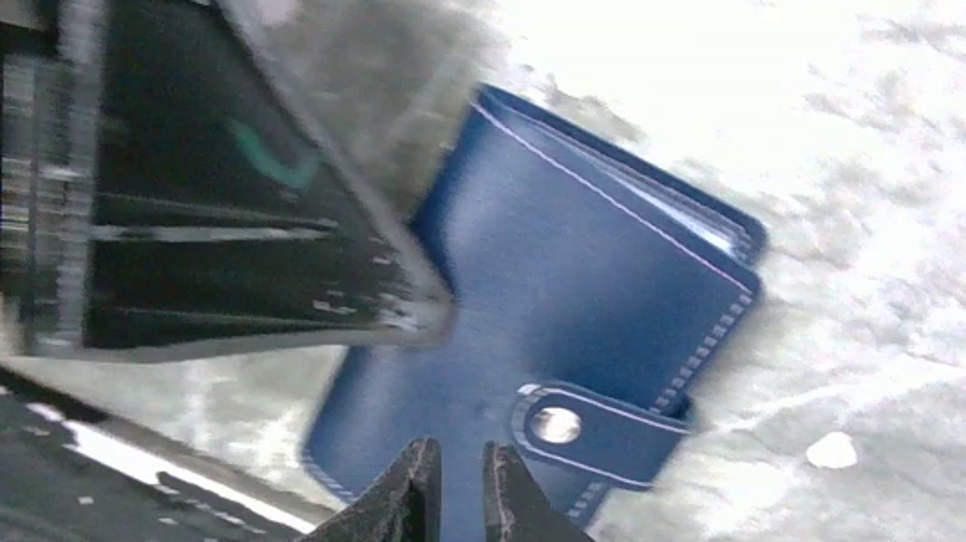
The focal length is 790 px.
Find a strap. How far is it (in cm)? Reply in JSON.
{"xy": [587, 432], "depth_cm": 18.6}
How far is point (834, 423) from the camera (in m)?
0.19
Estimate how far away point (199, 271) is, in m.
0.15
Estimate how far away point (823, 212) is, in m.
0.17
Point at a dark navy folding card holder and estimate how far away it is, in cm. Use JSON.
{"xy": [592, 255], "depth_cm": 17.3}
